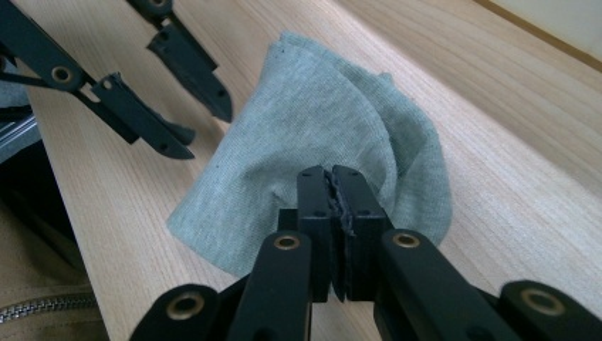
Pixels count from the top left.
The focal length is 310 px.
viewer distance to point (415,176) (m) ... 0.096
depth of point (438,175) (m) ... 0.096
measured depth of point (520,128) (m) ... 0.120
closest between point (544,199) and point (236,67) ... point (544,199)
